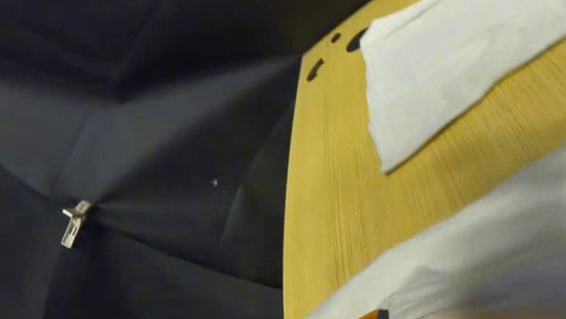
I'm trying to figure out if the surface at 353,107 or the surface at 361,178 is closer to the camera. Which? Tell me briefly.
Answer:
The surface at 361,178, by the look of it.
What distance is there between the surface at 261,298 and the surface at 141,79? Tell me briefly.
Answer:
Approximately 546 mm.
So how far away from us is the surface at 141,79 in this picture? Tell me briefly.
Answer:
About 589 mm.
Between the surface at 361,178 and the surface at 344,256, what's the distance? Tell me briefly.
Answer:
My estimate is 81 mm.
Please report the distance between the lens and the surface at 285,156. Tell me briefly.
Answer:
689 mm, roughly.
From this vantage point, how far off is the surface at 237,148? Tell me briefly.
Answer:
It's 664 mm away.
Distance of the surface at 344,256 from the lens? Tell me briefly.
Answer:
It's 261 mm away.
